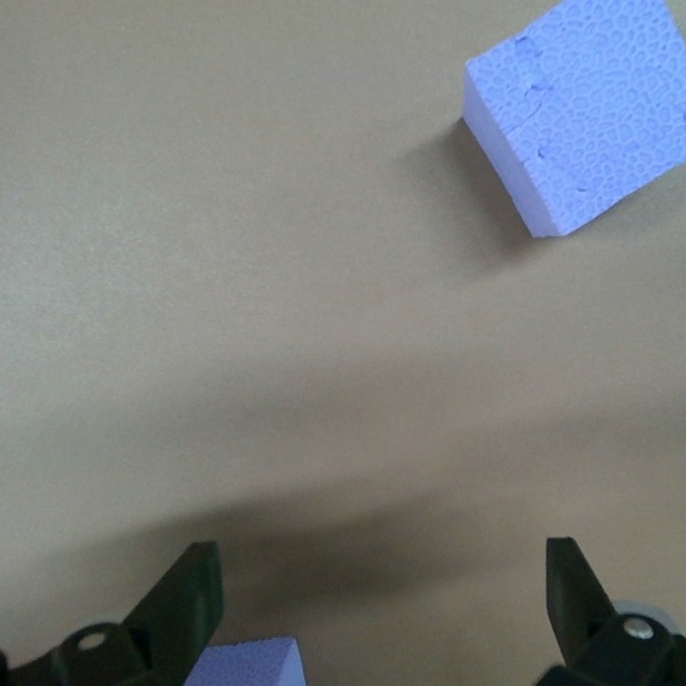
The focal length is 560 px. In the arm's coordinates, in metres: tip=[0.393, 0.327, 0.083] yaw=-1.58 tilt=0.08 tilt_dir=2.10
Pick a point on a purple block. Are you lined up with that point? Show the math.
Purple block: at (257, 663)
Spot straight below the gripper: (409, 449)
Gap right in the image ≈ -0.071 m
Gap up in the image ≈ -0.101 m
Image right, in the arm's axes = (cos(yaw), sin(yaw)) = (cos(-1.58), sin(-1.58)) = (-0.009, -1.000)
Image up, in the arm's axes = (-sin(yaw), cos(yaw)) = (1.000, -0.009)
Move = gap right × image right + gap up × image up = -0.071 × (-0.009, -1.000) + (-0.101) × (1.000, -0.009) = (-0.100, 0.072) m
Target = tip + move = (0.393, 0.327) + (-0.100, 0.072) = (0.293, 0.399) m
Length of the move = √((-0.100)² + 0.072²) = 0.123 m
Lined up (within 0.02 m)? 0.123 ≥ 0.02, so no
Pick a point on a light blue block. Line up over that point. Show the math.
Light blue block: at (588, 103)
Spot straight below the gripper: (409, 449)
Gap right in the image ≈ 0.059 m
Gap up in the image ≈ 0.128 m
Image right, in the arm's axes = (cos(yaw), sin(yaw)) = (cos(-1.58), sin(-1.58)) = (-0.009, -1.000)
Image up, in the arm's axes = (-sin(yaw), cos(yaw)) = (1.000, -0.009)
Move = gap right × image right + gap up × image up = 0.059 × (-0.009, -1.000) + 0.128 × (1.000, -0.009) = (0.127, -0.060) m
Target = tip + move = (0.393, 0.327) + (0.127, -0.060) = (0.520, 0.267) m
Length of the move = √(0.127² + (-0.060)²) = 0.140 m
Lined up before the move (within 0.02 m)? 0.140 ≥ 0.02, so no
